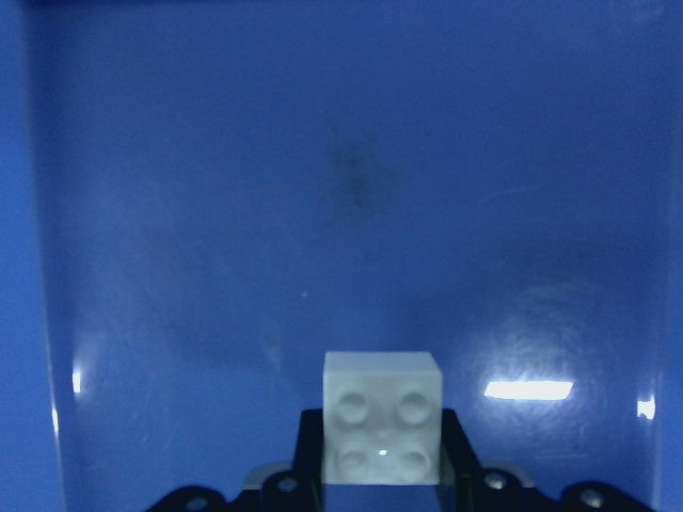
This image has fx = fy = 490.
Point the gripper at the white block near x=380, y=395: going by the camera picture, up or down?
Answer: up
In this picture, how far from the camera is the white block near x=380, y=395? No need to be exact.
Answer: ~133 mm
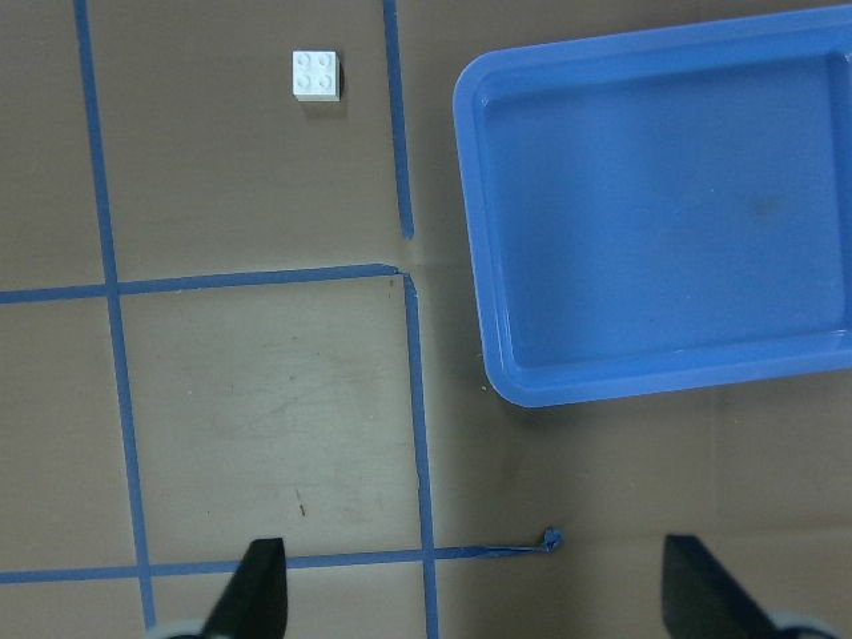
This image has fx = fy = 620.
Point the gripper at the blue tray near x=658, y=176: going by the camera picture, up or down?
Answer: up
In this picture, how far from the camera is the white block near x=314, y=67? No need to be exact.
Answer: ~465 mm
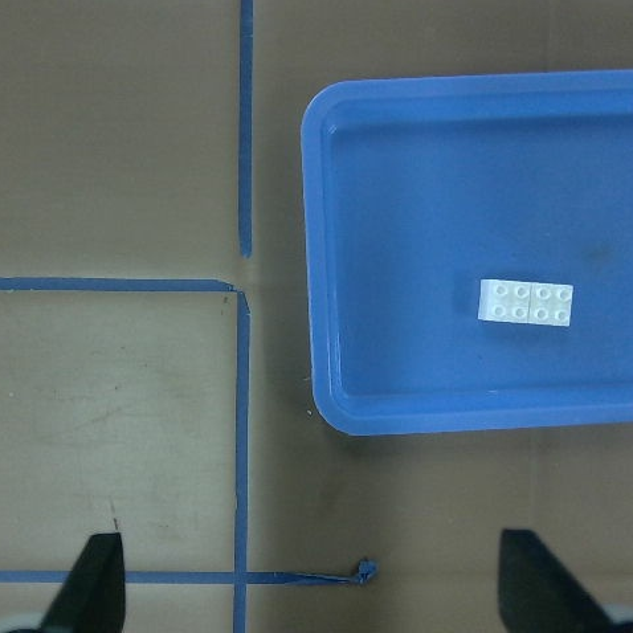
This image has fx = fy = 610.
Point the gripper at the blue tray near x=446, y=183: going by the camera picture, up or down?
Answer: up
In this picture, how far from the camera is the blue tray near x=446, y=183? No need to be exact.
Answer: ~490 mm
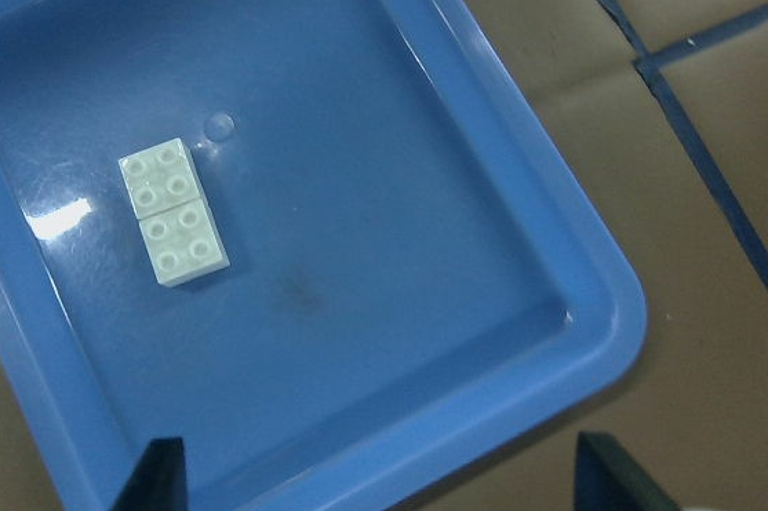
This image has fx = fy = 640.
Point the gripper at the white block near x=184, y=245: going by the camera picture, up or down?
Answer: up
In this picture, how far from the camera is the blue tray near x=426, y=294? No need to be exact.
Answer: ~312 mm
